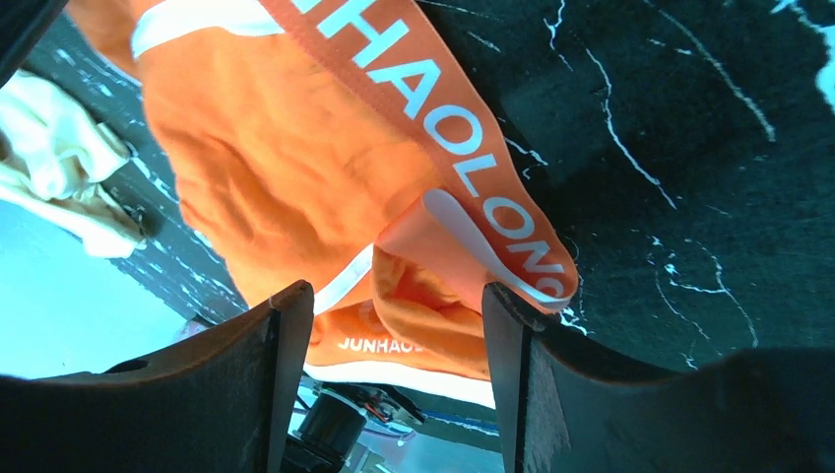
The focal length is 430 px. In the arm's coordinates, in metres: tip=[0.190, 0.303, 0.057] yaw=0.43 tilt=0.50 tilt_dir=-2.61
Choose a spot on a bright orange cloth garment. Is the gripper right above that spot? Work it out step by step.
Bright orange cloth garment: at (305, 176)
Going straight down, the gripper lands at: (417, 257)
Error right in the image ≈ -0.050 m
Error up in the image ≈ 0.016 m
Image right, in the arm's axes = (cos(yaw), sin(yaw)) = (cos(0.43), sin(0.43)) = (0.909, 0.417)
Image up, in the arm's axes = (-sin(yaw), cos(yaw)) = (-0.417, 0.909)
Move = error right · image right + error up · image up = -0.050 · (0.909, 0.417) + 0.016 · (-0.417, 0.909) = (-0.052, -0.006) m
New position = tip + move = (0.190, 0.303) + (-0.052, -0.006) = (0.138, 0.297) m
Length of the move = √((-0.052)² + (-0.006)²) = 0.052 m
Lined up (within 0.02 m)? 0.052 ≥ 0.02, so no
